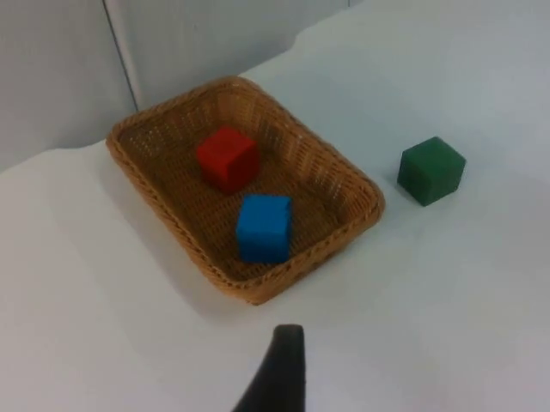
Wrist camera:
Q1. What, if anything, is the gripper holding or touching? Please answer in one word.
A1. Nothing

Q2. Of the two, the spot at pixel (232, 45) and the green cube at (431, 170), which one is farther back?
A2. the spot at pixel (232, 45)

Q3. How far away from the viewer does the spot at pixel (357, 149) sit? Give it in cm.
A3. about 67.0 centimetres

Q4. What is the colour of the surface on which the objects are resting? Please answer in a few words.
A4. White

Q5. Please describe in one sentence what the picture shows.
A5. A brown woven basket containing a red cube and a blue cube rests on a white surface, with a green cube outside it to the right and a dark object, possibly part of the gripper, at the bottom edge.

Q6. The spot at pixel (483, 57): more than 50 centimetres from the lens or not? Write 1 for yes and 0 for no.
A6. 1

